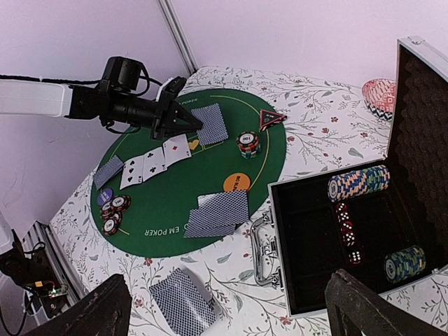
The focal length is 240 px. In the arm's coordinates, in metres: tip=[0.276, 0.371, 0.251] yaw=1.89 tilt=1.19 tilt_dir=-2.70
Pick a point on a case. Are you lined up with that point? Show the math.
Case: at (420, 140)
Spot straight below the gripper: (280, 321)
Offset right in the picture ≈ 0.219 m
Offset up in the picture ≈ 0.151 m
Picture right, in the arm's axes = (cos(yaw), sin(yaw)) = (cos(1.89), sin(1.89)) = (-0.314, 0.949)
Picture up, in the arm's axes = (-sin(yaw), cos(yaw)) = (-0.949, -0.314)
Move = offset right * picture right + offset up * picture up = 0.219 * (-0.314, 0.949) + 0.151 * (-0.949, -0.314) = (-0.212, 0.160) m
Goal = tip + move = (0.276, 0.371) + (-0.212, 0.160) = (0.064, 0.531) m
Length of the move = sqrt((-0.212)^2 + 0.160^2) = 0.266 m
Lined up (within 0.02 m)? 0.266 >= 0.02, so no
